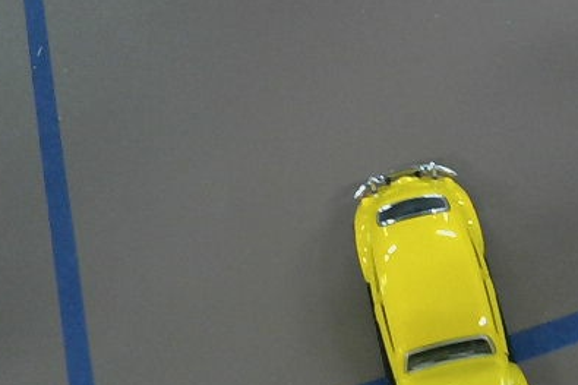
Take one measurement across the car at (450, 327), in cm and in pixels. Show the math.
Physical span ≈ 4.3 cm
Edges: (379, 346), (500, 315)
Apparent span = √((500 − 379)² + (346 − 315)²) = 125 px
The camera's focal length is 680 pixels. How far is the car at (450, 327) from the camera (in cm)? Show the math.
Depth = focal length × physical span ÷ apparent span = 680 × 4.3 ÷ 125 = 23.4 cm
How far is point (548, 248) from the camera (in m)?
0.259
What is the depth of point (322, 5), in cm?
32.1
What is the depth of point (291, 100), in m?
0.302
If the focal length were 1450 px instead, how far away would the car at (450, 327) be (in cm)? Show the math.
Depth = focal length × physical span ÷ apparent span = 1450 × 4.3 ÷ 125 = 49.9 cm
